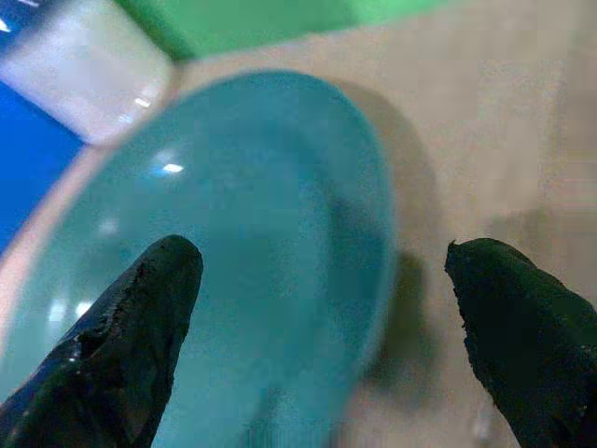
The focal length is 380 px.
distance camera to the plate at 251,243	7.1 inches.
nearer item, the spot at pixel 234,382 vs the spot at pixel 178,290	The spot at pixel 178,290.
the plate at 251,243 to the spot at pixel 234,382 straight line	2.4 inches.
